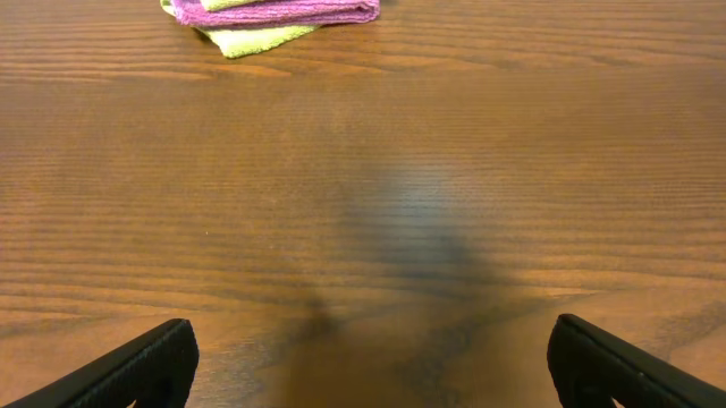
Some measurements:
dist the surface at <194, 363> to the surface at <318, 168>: 152 mm.
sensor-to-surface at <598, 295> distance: 191 mm.
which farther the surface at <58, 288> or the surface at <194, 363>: The surface at <58, 288>.
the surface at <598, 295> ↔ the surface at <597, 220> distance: 47 mm.
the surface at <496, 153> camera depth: 240 mm.
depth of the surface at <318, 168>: 234 mm.
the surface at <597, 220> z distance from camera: 214 mm.
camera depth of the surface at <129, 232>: 211 mm.
